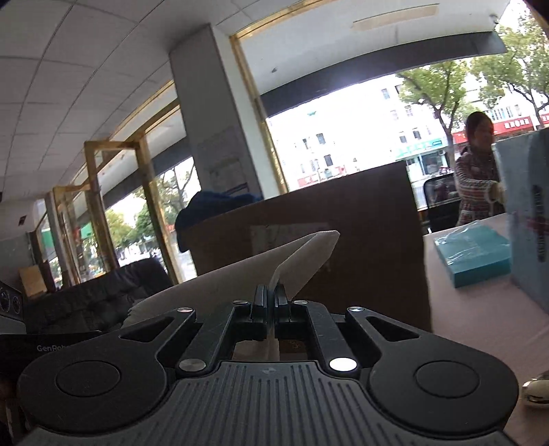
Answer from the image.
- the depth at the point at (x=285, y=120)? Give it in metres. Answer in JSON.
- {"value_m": 3.18}
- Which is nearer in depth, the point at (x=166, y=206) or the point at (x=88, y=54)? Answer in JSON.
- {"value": "point at (x=88, y=54)"}
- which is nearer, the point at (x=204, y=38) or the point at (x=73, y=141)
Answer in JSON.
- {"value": "point at (x=204, y=38)"}
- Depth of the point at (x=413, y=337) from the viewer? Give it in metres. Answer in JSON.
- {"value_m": 0.06}
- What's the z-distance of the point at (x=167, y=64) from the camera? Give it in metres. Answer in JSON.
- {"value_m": 1.89}
